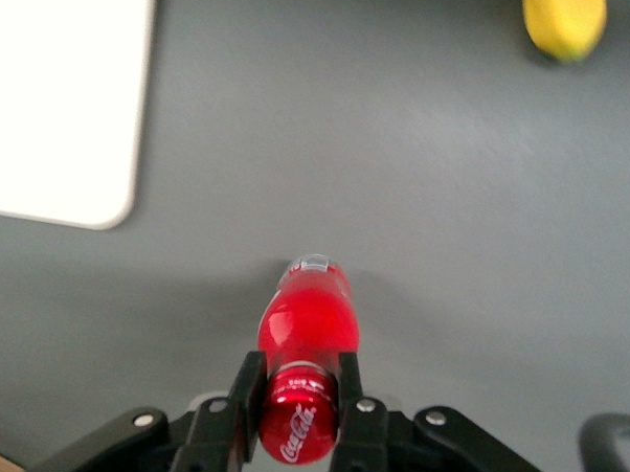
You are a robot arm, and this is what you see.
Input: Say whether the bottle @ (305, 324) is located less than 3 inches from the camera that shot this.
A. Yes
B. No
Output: B.
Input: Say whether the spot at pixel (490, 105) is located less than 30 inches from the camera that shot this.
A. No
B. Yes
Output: B.
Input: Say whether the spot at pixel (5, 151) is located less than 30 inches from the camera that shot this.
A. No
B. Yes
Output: B.
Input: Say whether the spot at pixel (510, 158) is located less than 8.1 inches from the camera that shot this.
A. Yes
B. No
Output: B.
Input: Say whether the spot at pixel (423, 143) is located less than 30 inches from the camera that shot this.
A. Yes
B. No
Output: A.
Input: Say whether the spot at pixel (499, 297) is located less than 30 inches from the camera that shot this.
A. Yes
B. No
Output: A.
